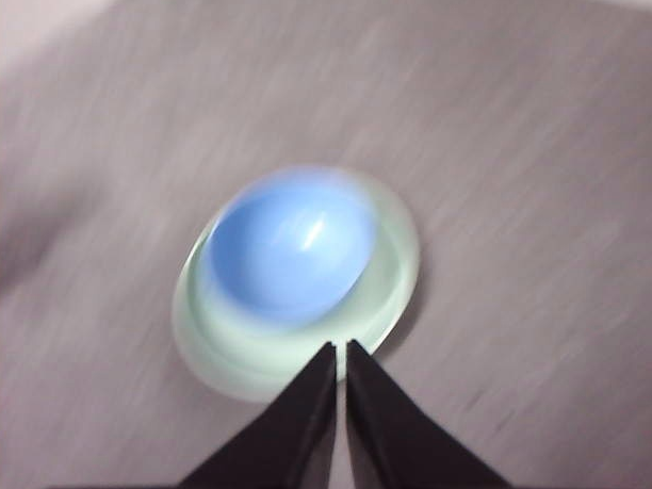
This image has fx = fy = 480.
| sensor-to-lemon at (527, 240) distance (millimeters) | no lemon in this image |
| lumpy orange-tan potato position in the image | not in this picture |
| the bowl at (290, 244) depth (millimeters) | 438 |
